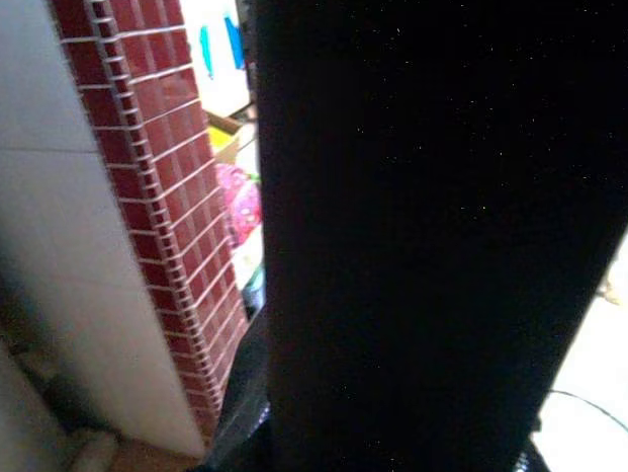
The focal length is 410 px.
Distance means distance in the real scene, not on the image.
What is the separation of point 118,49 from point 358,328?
1.614 feet

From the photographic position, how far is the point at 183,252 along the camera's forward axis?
0.61m

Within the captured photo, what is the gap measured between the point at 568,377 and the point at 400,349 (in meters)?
1.21

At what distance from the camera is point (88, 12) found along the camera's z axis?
1.390ft

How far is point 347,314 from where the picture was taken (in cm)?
6.3

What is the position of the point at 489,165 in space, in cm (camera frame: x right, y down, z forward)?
(2.2, -0.9, 5.1)

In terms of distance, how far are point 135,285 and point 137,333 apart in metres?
0.13

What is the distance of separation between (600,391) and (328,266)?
1228mm

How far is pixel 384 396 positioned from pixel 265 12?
60 mm

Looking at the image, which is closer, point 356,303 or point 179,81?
point 356,303

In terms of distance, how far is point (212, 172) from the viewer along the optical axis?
0.67 meters

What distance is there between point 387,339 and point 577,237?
0.03m

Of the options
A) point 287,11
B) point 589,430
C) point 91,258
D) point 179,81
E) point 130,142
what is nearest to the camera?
point 287,11

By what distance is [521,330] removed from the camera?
61 millimetres

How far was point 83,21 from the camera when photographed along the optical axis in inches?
16.97

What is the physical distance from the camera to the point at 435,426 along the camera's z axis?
2.78 inches

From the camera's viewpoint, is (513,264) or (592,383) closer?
(513,264)

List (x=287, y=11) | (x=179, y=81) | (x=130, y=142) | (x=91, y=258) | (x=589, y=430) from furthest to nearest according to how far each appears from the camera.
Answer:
1. (x=589, y=430)
2. (x=91, y=258)
3. (x=179, y=81)
4. (x=130, y=142)
5. (x=287, y=11)

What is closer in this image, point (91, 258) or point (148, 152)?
point (148, 152)

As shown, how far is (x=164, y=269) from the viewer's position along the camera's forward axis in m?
0.59

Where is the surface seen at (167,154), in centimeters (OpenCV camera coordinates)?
(-19.6, -10.9, 54.5)

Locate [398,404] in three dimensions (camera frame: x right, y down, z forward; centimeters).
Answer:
(1.4, 2.8, 6.9)

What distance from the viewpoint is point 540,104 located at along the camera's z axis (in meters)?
0.05
